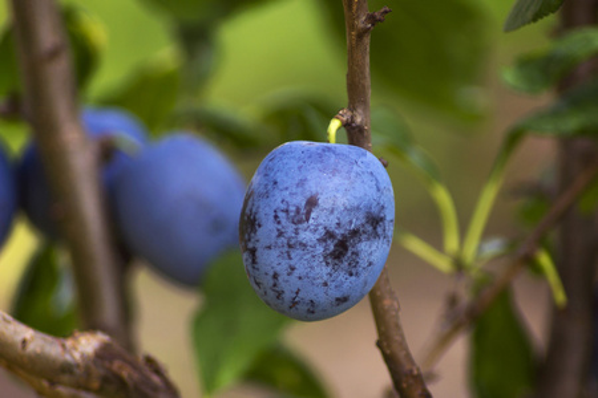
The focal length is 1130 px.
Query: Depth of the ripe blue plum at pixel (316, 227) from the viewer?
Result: about 27.6 cm
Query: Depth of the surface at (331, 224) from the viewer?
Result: about 27.6 cm
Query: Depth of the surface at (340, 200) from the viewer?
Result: about 27.7 cm
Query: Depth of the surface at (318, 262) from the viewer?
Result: about 27.7 cm
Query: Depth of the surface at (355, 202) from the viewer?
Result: about 27.7 cm
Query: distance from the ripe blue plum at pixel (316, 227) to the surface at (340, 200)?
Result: about 0.9 cm
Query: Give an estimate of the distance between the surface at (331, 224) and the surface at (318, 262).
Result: about 1.0 cm
